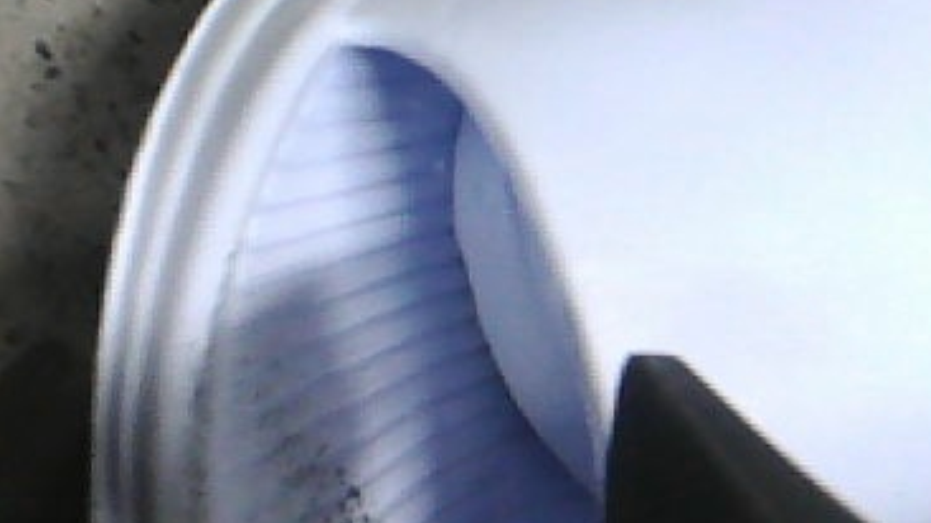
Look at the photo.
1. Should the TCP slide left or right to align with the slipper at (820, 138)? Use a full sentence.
With the gripper as reference, the slipper at (820, 138) sits to the right.
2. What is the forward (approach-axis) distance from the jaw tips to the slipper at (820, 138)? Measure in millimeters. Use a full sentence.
For the fingertips to be even with the slipper at (820, 138), the arm must advance 46 millimeters.
